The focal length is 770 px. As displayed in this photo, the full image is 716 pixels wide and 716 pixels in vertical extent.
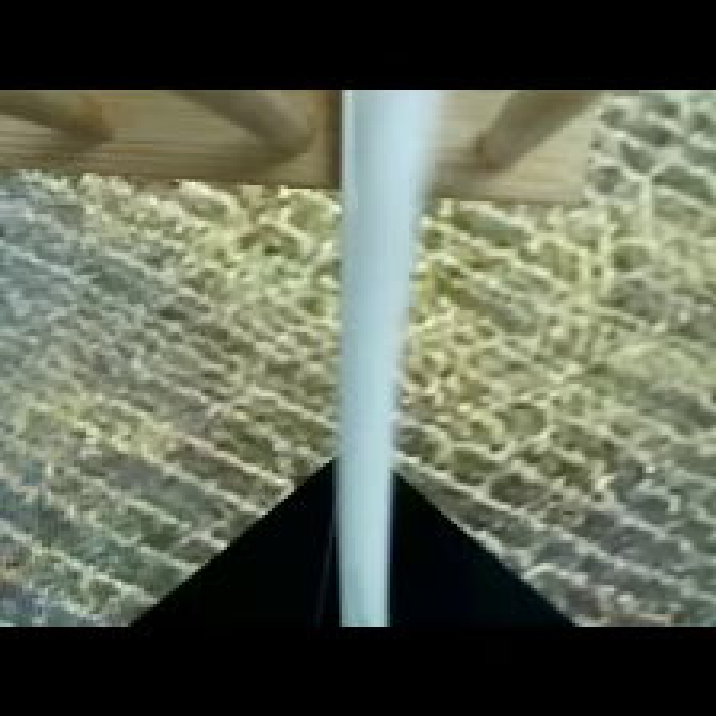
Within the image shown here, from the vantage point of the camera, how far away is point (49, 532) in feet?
0.613

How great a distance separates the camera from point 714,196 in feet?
0.496

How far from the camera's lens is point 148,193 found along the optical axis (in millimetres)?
166

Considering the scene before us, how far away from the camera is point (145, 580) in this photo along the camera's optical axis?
0.608 ft

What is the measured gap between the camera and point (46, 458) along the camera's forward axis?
18.3cm

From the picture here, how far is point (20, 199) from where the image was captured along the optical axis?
171 mm

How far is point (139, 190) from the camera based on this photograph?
16.7 cm

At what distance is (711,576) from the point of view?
164 mm

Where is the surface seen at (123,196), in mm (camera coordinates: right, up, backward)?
(-46, 38, -167)

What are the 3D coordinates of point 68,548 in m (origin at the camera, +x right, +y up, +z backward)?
(-0.065, -0.043, -0.187)

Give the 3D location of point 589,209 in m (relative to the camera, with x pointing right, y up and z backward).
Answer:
(0.051, 0.032, -0.154)

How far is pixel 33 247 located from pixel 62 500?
2.37 inches

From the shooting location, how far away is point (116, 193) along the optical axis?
16.7cm
